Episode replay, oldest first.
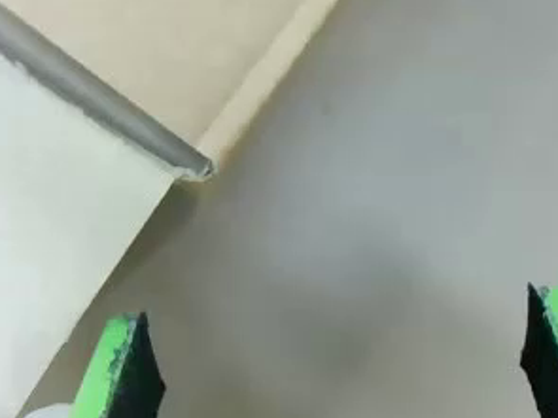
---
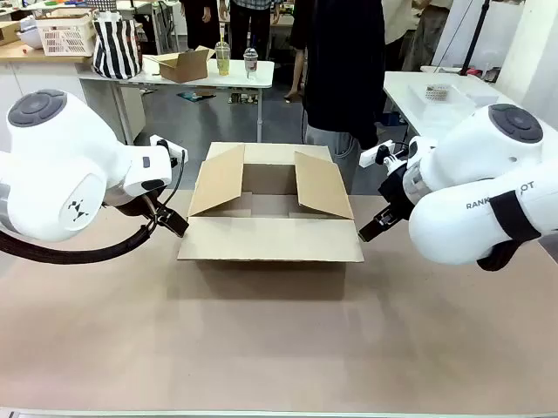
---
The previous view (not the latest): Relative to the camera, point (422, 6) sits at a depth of 26 cm.
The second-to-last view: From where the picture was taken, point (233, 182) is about 25 cm away.
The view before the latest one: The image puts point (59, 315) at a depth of 14 cm.
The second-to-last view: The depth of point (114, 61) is 13 cm.
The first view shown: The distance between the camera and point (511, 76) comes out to 26 cm.
